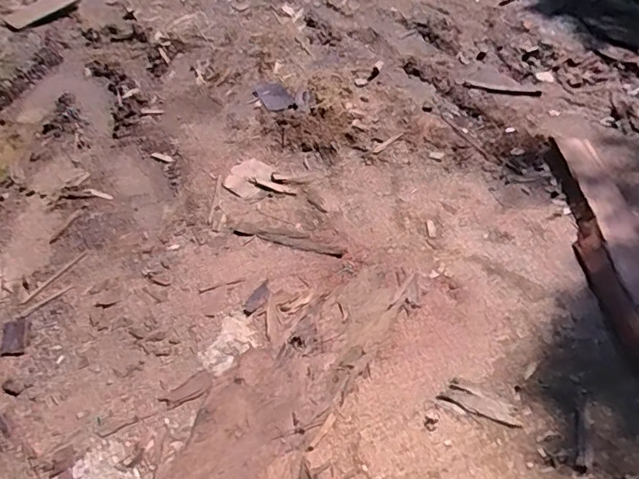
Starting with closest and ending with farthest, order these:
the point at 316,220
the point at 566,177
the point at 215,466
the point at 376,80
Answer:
the point at 215,466 → the point at 316,220 → the point at 566,177 → the point at 376,80

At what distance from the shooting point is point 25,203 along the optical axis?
1.99 m

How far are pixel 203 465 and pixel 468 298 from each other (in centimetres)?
104.7

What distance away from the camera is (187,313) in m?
1.70

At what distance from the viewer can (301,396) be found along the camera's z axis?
1521mm

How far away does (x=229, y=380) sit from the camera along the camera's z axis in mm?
1536

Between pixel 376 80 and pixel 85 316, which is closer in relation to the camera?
pixel 85 316

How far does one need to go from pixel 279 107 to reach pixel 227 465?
169.3 cm

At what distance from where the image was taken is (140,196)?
207.7 centimetres

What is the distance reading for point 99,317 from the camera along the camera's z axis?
165.6 cm

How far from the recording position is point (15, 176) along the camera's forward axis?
2.10 metres

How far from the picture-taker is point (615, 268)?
6.205 ft

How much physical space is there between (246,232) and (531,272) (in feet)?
3.54

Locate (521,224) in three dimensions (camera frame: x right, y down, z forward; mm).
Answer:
(800, -59, 2079)

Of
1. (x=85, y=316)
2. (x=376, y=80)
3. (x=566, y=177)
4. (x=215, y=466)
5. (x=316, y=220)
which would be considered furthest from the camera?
(x=376, y=80)

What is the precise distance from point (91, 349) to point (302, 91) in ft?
5.31

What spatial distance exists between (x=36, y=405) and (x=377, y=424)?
99.7 cm

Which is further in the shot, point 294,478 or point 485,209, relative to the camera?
point 485,209

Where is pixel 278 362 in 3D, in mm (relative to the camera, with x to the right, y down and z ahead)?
(-130, 386, 1591)

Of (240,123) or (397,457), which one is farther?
(240,123)

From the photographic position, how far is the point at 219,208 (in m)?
2.02

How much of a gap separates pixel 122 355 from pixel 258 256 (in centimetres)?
58.9

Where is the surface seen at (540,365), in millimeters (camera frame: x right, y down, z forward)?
(700, 400, 1666)
